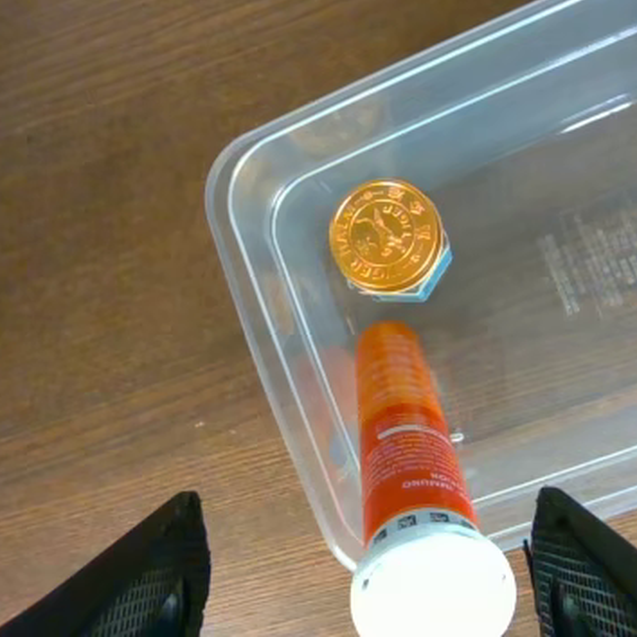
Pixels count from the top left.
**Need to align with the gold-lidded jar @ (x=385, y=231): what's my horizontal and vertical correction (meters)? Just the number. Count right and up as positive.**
[0.005, 0.009]

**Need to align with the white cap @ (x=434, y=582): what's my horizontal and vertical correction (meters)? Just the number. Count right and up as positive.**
[0.013, -0.026]

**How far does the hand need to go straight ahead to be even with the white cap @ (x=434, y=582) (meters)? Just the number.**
0.010

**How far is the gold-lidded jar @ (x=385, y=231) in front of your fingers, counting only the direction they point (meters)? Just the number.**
0.124

